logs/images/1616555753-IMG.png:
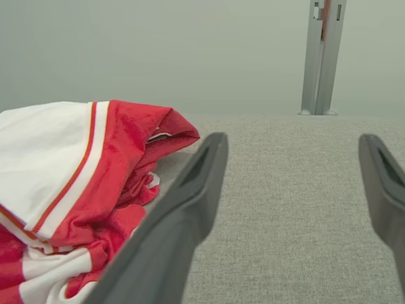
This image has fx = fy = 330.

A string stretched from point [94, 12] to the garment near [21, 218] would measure 606mm.
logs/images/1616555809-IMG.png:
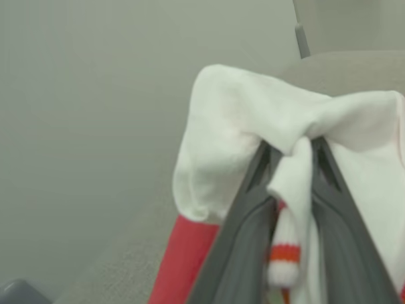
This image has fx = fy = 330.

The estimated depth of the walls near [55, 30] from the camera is 541mm.
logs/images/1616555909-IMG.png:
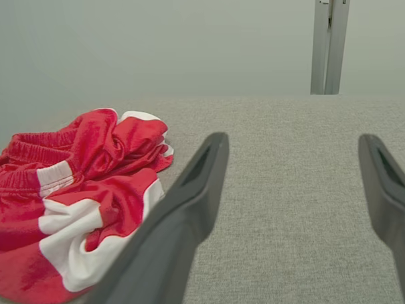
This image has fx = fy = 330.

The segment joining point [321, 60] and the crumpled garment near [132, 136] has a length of 576mm.
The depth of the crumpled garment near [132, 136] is 346mm.
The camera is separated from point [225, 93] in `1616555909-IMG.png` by 834mm.
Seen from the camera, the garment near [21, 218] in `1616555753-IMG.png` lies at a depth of 239mm.
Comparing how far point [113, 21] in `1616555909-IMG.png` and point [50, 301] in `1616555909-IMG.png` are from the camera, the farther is point [113, 21] in `1616555909-IMG.png`.
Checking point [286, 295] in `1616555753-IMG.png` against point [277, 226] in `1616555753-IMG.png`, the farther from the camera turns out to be point [277, 226] in `1616555753-IMG.png`.
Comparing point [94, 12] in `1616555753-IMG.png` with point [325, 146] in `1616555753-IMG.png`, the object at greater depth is point [94, 12] in `1616555753-IMG.png`.
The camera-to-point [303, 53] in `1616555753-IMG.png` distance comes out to 718mm.
